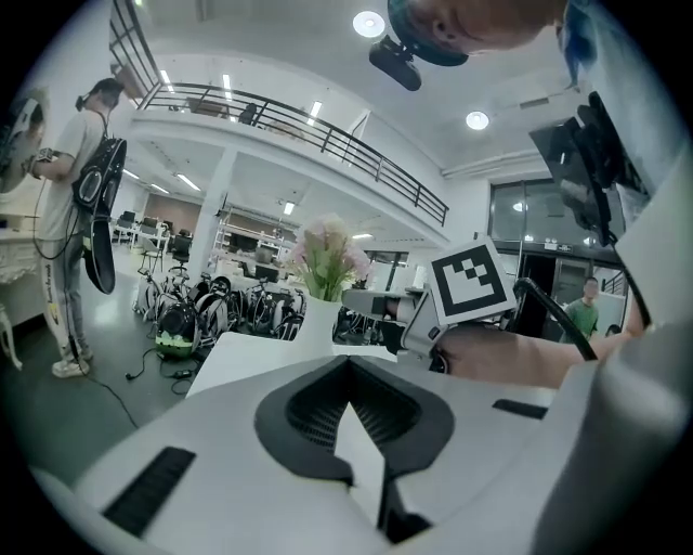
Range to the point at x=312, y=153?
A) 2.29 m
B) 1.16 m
A)
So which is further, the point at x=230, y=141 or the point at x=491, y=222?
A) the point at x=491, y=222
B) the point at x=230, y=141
A)
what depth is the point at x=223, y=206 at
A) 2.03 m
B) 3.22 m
A)
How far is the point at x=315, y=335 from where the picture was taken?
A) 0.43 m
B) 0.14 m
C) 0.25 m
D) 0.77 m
C)
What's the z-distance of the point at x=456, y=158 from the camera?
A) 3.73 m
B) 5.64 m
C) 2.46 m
A)
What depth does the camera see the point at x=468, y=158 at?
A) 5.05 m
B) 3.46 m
B)
